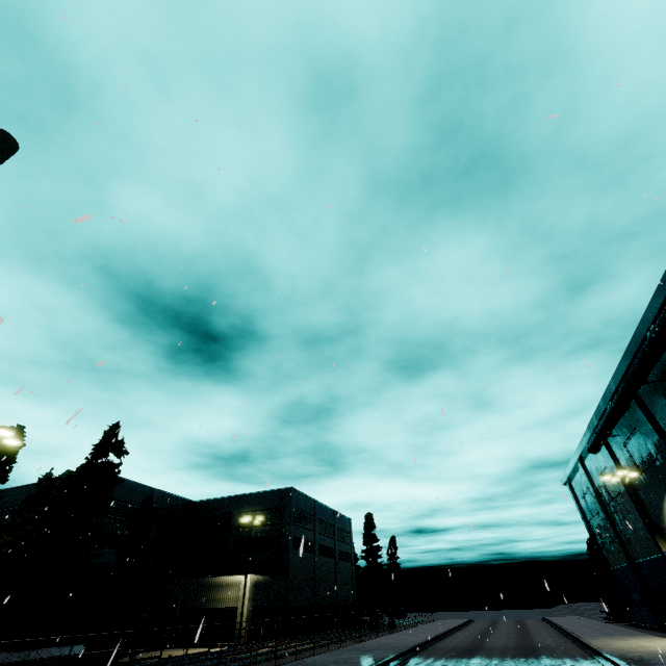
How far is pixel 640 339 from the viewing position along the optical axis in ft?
70.3

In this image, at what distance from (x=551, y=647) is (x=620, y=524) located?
18.3 m

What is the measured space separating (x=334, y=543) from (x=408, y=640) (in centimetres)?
2664

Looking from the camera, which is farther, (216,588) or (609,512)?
(609,512)

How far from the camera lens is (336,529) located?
182 ft

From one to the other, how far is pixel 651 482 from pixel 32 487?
6389 cm

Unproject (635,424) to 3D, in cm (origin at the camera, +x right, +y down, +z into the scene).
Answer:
(2423, 730, 2669)

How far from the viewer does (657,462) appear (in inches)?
989

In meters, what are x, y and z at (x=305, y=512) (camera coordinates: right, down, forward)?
(-3.92, 25.49, 47.28)

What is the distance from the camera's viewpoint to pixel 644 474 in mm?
27328

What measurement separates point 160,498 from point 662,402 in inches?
2092

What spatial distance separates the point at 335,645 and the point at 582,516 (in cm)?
3804

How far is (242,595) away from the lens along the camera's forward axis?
3073 cm

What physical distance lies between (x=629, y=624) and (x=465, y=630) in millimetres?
18345

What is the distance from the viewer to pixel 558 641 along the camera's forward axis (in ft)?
88.1

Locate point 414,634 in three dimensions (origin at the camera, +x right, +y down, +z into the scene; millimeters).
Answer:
(8440, 31127, 34406)

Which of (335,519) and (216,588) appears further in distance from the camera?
(335,519)

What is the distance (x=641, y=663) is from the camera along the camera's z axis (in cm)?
1544

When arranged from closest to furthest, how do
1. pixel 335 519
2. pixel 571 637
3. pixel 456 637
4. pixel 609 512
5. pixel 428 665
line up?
pixel 428 665, pixel 571 637, pixel 456 637, pixel 609 512, pixel 335 519

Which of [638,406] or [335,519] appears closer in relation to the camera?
[638,406]

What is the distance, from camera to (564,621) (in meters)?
43.4

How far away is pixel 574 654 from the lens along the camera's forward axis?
20688 mm

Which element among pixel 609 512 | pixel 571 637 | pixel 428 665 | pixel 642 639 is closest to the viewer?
pixel 428 665
